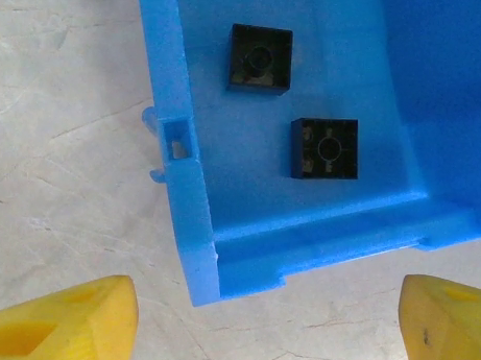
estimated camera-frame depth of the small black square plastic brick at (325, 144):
8.6 in
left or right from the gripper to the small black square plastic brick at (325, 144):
right
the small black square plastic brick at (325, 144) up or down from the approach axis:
down
